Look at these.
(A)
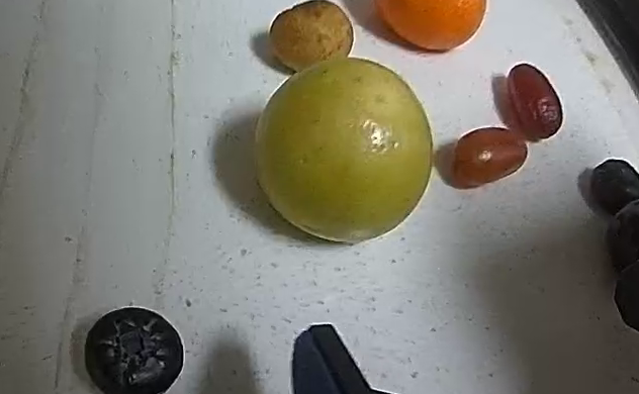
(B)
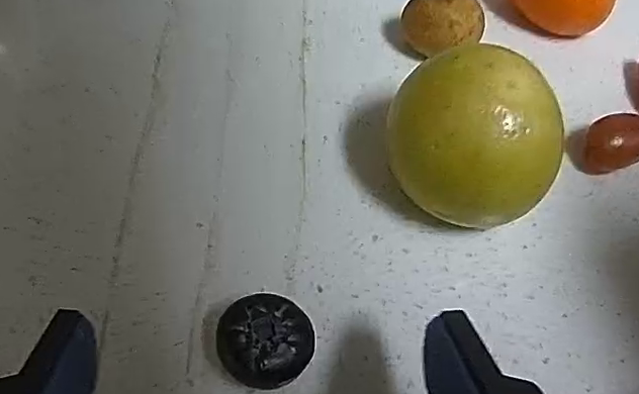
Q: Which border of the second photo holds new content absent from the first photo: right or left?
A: left
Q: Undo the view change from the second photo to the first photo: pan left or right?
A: left
